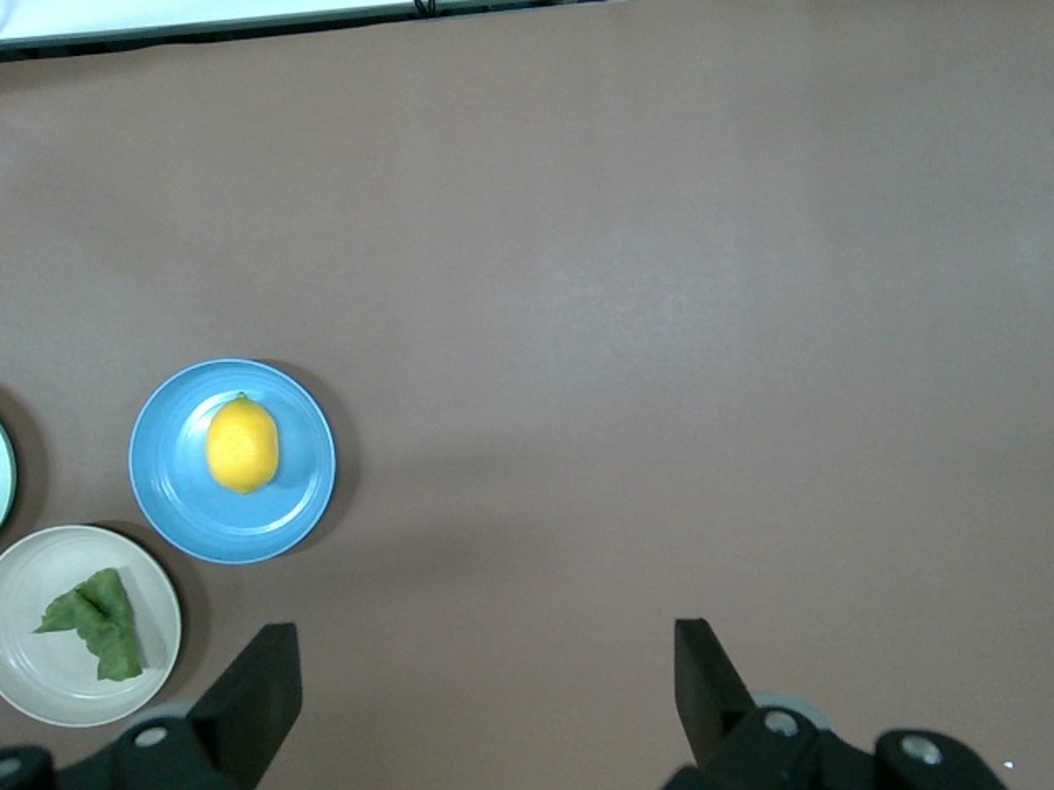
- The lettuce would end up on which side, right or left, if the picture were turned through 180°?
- right
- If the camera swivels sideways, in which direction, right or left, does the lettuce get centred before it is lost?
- left
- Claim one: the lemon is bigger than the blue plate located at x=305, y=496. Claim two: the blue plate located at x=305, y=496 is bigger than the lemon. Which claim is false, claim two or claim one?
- claim one
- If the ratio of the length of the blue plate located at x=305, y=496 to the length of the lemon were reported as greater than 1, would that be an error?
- no
